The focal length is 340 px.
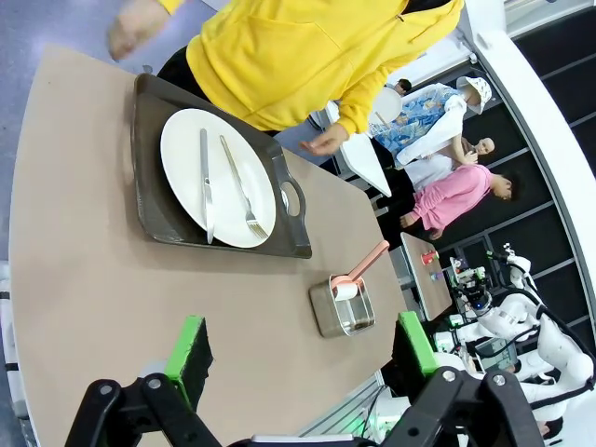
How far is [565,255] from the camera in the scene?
3.44m

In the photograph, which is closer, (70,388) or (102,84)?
(70,388)

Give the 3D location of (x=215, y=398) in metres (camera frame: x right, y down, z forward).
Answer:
(-0.103, 0.212, 0.379)

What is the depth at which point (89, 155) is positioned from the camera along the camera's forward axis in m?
0.36

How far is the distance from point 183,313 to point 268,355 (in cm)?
16.2

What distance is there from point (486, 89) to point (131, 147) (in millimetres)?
2254

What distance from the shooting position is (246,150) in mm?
635

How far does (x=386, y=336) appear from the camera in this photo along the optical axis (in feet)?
2.99

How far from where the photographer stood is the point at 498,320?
3.373ft

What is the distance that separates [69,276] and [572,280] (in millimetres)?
4949

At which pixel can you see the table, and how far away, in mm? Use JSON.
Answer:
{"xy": [85, 280], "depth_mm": 302}

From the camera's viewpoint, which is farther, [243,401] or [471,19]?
[471,19]

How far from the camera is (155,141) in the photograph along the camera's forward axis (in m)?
0.46

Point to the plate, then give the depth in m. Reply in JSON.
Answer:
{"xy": [224, 158], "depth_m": 0.579}

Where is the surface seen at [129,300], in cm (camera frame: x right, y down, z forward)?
(-18.7, 8.0, 34.0)

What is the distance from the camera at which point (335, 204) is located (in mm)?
971

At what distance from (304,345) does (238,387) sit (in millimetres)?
188

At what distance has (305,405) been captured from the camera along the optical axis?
1.678ft

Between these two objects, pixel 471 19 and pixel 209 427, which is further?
pixel 471 19
